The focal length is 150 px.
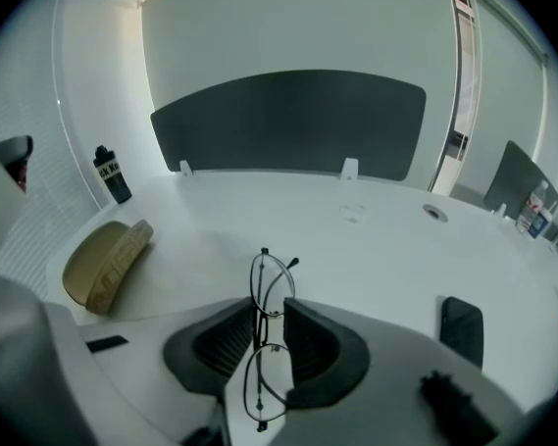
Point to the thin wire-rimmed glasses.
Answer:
[260, 339]

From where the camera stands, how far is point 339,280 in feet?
0.54

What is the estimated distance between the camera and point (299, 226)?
23.9 centimetres

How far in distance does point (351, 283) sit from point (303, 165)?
31.6 centimetres

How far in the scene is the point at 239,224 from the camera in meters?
0.25

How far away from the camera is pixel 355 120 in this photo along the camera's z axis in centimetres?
27.4

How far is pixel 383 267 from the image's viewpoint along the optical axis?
171 mm

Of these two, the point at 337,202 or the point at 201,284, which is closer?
the point at 201,284

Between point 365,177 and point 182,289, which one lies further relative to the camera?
point 365,177

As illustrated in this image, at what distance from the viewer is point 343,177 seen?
36.0 cm

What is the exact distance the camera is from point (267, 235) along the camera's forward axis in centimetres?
22.7

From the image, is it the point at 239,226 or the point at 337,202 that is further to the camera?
the point at 337,202

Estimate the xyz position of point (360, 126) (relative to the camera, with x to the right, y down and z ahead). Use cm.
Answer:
(18.6, -21.6, 28.1)

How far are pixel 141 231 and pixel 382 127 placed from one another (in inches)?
20.07

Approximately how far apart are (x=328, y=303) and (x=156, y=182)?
0.69 metres

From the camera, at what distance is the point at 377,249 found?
0.636 feet

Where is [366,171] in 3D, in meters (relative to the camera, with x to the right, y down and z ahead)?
(0.223, -0.132, 0.341)

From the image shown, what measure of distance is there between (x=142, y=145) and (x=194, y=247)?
731 mm
